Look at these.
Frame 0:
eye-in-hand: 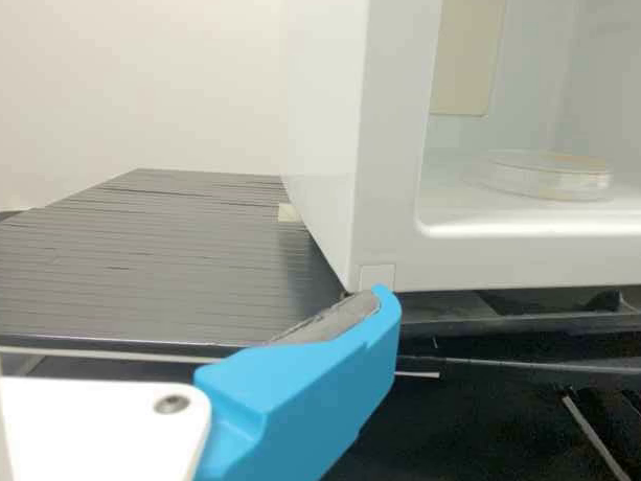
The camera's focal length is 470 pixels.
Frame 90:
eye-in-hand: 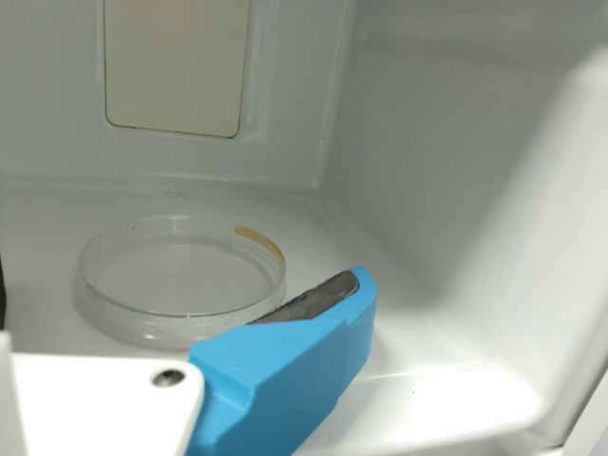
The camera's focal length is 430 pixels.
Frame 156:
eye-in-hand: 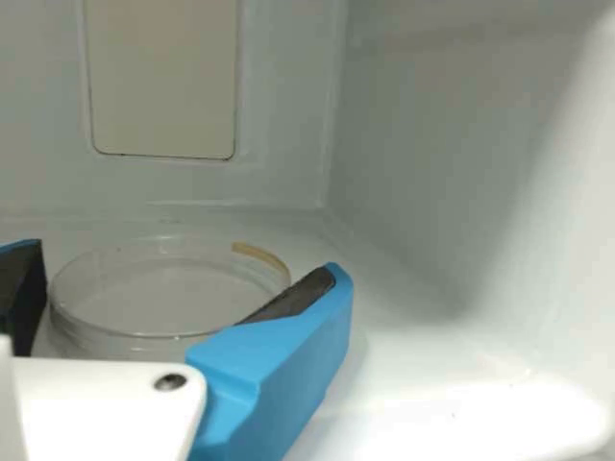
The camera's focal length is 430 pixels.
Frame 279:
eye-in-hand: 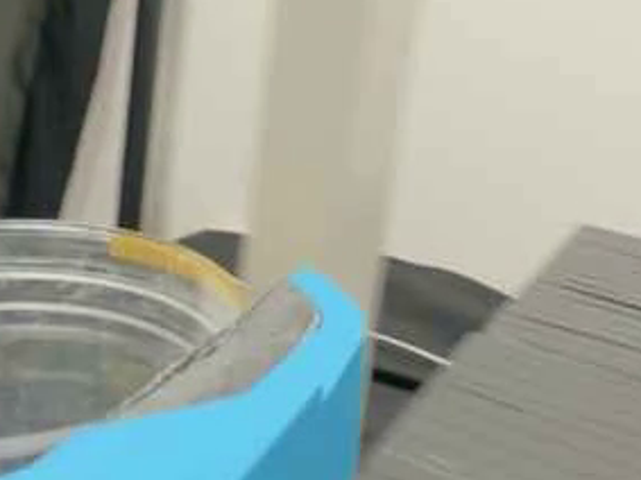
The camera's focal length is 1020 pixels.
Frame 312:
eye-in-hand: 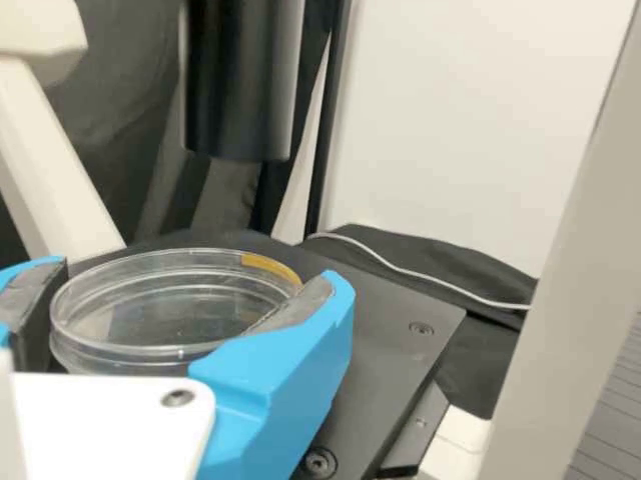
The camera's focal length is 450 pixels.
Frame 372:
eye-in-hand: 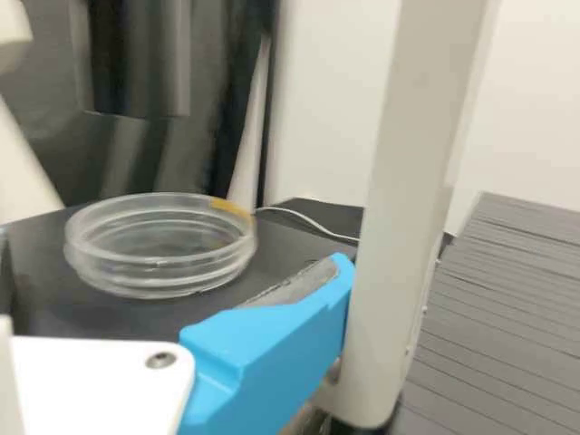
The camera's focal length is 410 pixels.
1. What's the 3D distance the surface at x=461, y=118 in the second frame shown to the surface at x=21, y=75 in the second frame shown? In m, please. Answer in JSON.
{"value_m": 0.301}
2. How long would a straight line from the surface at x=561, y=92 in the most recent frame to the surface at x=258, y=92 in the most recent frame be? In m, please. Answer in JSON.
{"value_m": 0.575}
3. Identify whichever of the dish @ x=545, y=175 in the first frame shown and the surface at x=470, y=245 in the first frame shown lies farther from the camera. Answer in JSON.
{"value": "dish @ x=545, y=175 in the first frame shown"}
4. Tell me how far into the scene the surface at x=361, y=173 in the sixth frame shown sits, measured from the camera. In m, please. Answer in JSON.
{"value_m": 0.860}
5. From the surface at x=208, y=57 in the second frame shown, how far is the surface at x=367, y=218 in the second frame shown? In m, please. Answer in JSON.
{"value_m": 0.172}
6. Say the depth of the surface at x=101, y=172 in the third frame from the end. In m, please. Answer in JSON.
{"value_m": 1.054}
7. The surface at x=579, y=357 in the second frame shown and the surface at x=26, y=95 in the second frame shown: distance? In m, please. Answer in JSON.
{"value_m": 0.373}
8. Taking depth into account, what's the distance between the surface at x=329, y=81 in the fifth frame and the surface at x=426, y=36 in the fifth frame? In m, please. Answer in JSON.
{"value_m": 0.187}
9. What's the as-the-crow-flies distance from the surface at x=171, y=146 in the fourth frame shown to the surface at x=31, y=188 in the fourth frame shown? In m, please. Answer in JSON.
{"value_m": 0.163}
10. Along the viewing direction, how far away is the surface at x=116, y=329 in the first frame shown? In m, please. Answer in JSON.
{"value_m": 0.284}
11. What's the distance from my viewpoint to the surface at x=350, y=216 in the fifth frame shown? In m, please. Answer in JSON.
{"value_m": 0.946}
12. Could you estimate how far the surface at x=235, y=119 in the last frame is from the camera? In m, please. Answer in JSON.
{"value_m": 0.906}
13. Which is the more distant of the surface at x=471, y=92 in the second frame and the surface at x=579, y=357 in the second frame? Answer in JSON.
{"value": "surface at x=471, y=92 in the second frame"}
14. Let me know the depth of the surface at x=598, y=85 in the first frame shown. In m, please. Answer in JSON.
{"value_m": 0.470}
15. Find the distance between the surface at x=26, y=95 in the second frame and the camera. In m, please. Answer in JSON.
{"value_m": 0.313}
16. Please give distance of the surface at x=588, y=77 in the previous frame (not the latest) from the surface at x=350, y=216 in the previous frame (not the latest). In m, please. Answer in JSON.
{"value_m": 0.474}
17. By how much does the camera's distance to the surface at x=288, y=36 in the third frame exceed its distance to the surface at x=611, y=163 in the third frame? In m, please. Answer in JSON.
{"value_m": 0.168}
